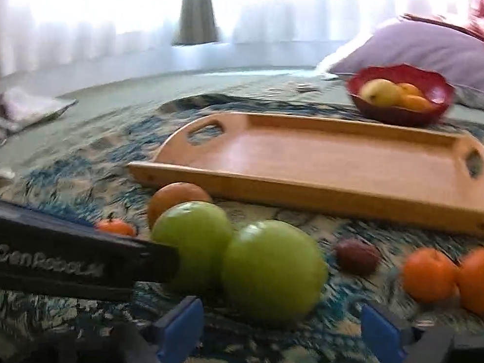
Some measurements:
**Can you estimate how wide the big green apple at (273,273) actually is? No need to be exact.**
That'd be about 5 centimetres.

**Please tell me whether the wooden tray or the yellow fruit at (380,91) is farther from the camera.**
The yellow fruit is farther.

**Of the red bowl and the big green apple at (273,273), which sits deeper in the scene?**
The red bowl, by depth.

